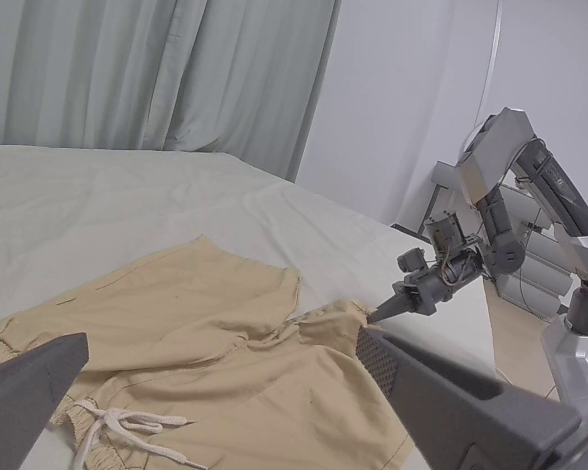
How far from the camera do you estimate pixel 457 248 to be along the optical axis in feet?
1.428

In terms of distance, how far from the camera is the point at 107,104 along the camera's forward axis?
977 mm

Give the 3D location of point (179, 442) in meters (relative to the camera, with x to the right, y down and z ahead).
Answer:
(-0.090, 0.192, 0.220)

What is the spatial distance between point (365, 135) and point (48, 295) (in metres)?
2.271

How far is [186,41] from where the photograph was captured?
3.521ft

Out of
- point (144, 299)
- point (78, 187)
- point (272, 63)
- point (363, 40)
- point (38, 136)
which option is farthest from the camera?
point (363, 40)

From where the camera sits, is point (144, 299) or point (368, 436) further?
point (144, 299)

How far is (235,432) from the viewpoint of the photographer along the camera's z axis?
0.862 ft

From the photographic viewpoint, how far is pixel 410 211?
257.3cm

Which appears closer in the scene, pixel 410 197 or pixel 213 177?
pixel 213 177

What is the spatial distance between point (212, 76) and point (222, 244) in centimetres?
111.5

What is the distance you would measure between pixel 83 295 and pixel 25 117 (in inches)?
36.44

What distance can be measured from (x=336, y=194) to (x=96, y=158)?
1846 millimetres

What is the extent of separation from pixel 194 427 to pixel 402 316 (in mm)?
477

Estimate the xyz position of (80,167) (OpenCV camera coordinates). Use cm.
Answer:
(-67.0, -20.4, 73.4)

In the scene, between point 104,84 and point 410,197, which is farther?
point 410,197

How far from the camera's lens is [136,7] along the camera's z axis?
0.831 m

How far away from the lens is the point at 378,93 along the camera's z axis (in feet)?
6.828

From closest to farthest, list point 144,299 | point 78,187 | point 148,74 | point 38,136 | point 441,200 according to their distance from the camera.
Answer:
point 144,299 < point 78,187 < point 38,136 < point 148,74 < point 441,200

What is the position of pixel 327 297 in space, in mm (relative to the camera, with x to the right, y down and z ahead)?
(67, 121, 572)

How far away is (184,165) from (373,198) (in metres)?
1.626

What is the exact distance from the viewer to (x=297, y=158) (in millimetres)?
2299

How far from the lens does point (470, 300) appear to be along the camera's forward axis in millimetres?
796
